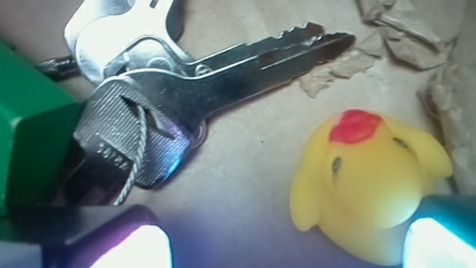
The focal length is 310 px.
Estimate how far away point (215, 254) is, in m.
0.077
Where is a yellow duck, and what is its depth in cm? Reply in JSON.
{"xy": [367, 184], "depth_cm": 6.5}
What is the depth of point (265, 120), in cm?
8.1
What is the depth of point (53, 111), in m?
0.058
